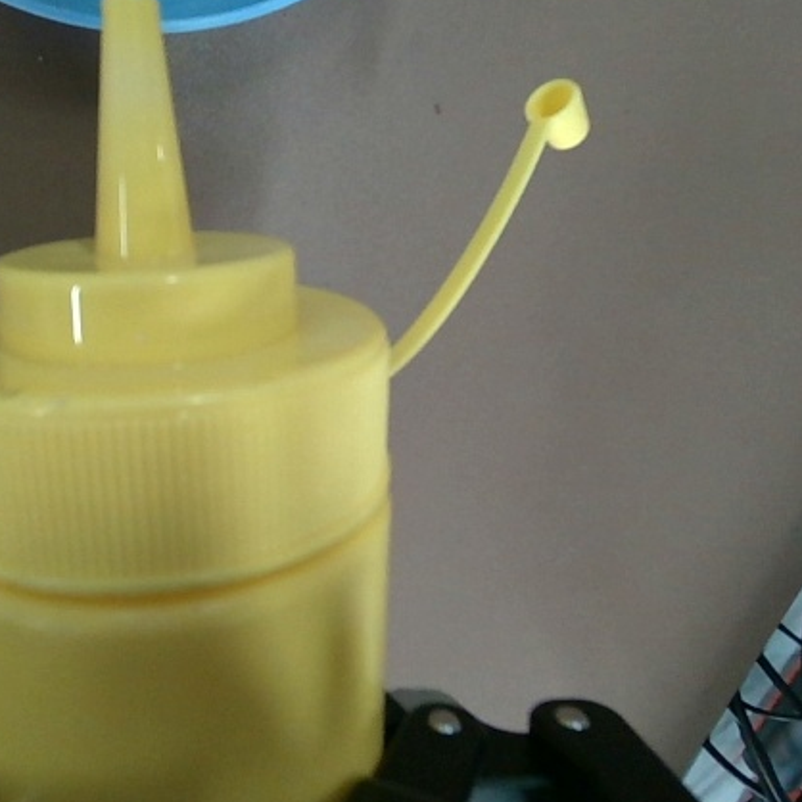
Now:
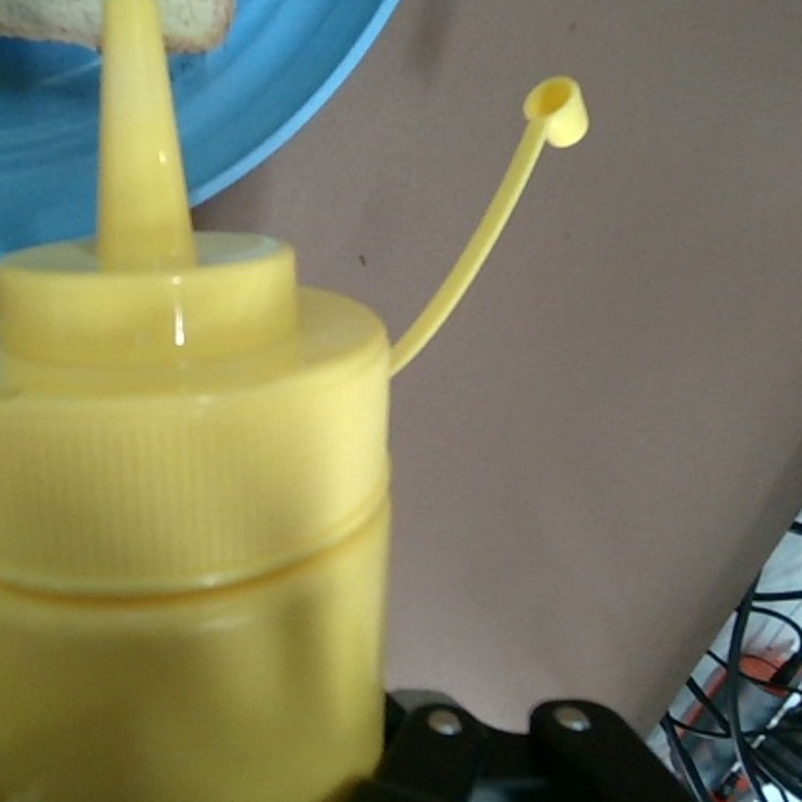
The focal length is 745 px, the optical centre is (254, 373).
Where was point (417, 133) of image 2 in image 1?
out of view
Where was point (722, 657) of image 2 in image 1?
[797, 633]
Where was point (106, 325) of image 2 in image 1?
moved
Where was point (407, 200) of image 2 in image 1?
[480, 59]
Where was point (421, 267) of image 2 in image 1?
[490, 127]
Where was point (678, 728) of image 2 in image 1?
[754, 714]
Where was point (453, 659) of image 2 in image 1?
[510, 569]
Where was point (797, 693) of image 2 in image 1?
out of view
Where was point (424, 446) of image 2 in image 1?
[489, 315]
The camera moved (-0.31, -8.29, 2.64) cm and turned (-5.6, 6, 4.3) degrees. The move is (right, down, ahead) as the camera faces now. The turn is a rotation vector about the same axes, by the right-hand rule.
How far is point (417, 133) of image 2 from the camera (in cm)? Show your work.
In image 1: out of view, so can't triangulate
Depth ≈ 20.4 cm
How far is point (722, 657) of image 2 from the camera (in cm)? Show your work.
In image 1: (797, 633)
Lens distortion: small
With the camera's turn undone = (797, 633) rotated by (5.6, -6, -4.3) degrees = (688, 505)
Disparity in y = 505 − 657 = -152 px
Pixels from centre = 505 − 373 = 132 px
Depth = (focal length × move down − pixels from centre × move ahead) / disparity = (745 × (-8.29) − 132 × 2.64) / (-152) = (-6176.05 − 348.48) / (-152) = -6524.53 / (-152) = 42.9 cm
